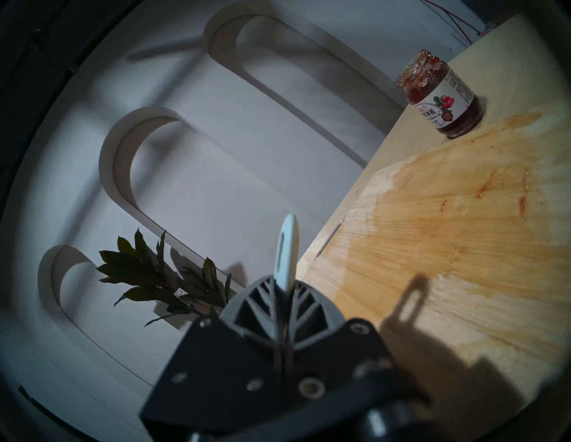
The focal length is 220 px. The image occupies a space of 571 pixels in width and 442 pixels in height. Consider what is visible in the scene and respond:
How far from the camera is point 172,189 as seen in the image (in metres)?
1.683

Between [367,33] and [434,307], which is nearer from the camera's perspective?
[434,307]

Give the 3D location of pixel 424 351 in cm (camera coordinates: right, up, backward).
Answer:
(7.0, -6.4, -9.4)

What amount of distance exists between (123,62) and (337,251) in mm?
2248

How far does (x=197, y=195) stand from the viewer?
1.699 m

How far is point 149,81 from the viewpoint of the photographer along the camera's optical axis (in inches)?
57.79

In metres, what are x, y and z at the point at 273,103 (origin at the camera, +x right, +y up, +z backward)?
(-0.065, 0.872, -1.548)

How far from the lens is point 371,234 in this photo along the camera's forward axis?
22.0cm

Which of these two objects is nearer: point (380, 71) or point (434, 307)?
point (434, 307)

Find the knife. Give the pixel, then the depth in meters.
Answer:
(288, 246), 0.112 meters

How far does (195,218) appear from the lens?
1.702m

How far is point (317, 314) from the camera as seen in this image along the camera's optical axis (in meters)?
0.085

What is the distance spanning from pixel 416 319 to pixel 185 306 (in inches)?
59.08

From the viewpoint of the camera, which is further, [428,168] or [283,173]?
[283,173]

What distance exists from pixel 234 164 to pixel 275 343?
69.15 inches

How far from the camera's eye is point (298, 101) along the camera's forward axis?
1.757 meters

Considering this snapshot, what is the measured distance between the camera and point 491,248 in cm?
9.3

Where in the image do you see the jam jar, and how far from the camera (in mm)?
[442,95], 182 mm

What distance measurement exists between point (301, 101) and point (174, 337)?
2.237 meters
